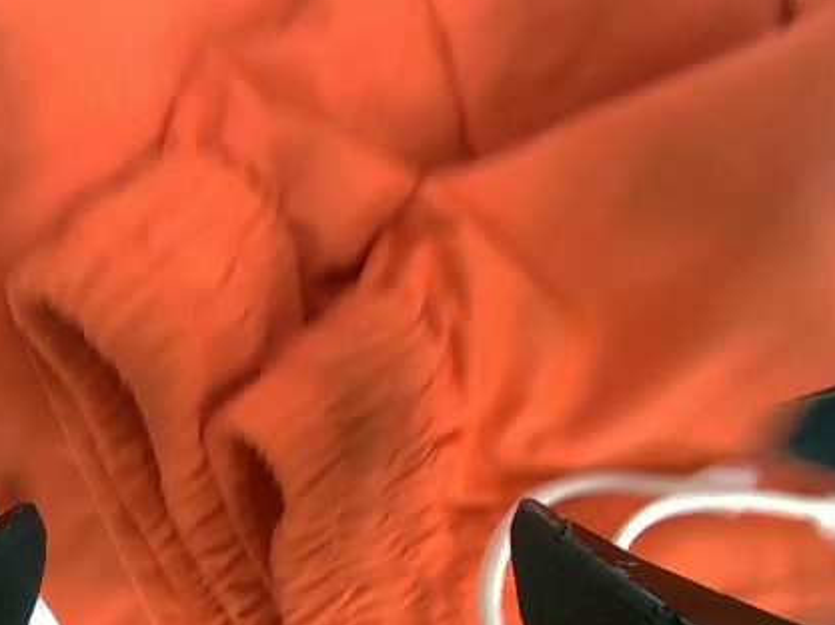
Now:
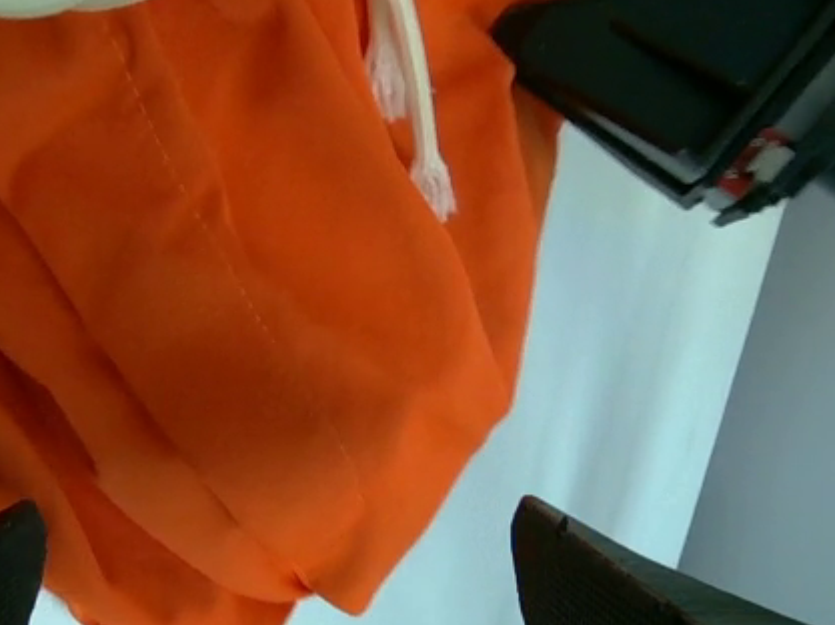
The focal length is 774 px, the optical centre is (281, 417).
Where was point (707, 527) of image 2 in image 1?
out of view
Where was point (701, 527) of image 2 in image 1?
out of view
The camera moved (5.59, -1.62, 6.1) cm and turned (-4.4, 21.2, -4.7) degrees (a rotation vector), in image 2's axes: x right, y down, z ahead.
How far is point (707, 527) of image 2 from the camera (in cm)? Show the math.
In image 1: out of view, so can't triangulate
Depth ~ 67.3 cm
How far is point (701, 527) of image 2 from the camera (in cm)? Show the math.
In image 1: out of view, so can't triangulate
Depth ~ 67.6 cm
